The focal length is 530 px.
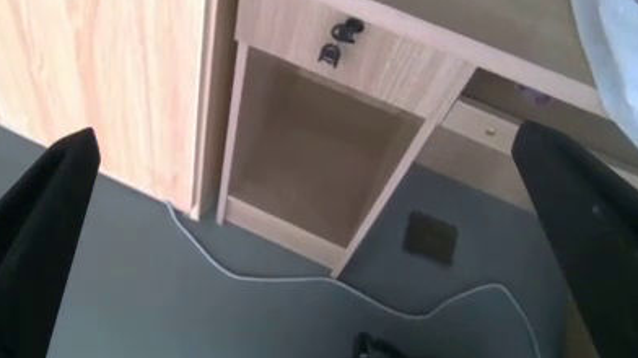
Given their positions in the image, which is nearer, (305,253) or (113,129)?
(113,129)

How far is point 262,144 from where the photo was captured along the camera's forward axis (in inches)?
45.70

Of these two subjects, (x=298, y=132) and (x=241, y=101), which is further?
(x=298, y=132)

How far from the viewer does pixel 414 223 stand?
1291 mm

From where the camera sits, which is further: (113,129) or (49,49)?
(113,129)

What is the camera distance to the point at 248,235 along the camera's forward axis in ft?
3.905

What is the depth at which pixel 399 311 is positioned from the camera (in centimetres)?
116.8

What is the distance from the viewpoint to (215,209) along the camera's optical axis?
3.914 feet

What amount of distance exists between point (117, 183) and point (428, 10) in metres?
0.860

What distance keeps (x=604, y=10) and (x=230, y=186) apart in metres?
0.695

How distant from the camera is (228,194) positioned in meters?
1.078

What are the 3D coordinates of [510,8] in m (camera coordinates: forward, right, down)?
(0.622, 0.213, -0.191)

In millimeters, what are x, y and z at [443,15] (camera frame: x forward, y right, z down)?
(589, 132, -176)

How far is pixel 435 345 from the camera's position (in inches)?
45.13

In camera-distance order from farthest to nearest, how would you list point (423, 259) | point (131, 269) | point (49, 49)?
point (423, 259) > point (131, 269) > point (49, 49)

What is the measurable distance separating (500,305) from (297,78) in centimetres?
67.4

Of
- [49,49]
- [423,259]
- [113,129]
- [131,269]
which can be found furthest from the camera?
[423,259]

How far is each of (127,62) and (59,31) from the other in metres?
0.125

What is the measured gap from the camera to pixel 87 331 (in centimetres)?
100.7

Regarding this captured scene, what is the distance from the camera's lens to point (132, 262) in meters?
1.100

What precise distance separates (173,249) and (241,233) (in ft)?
0.512

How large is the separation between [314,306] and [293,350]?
10.4 cm

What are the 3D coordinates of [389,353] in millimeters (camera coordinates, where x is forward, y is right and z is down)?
(1097, 138, 352)
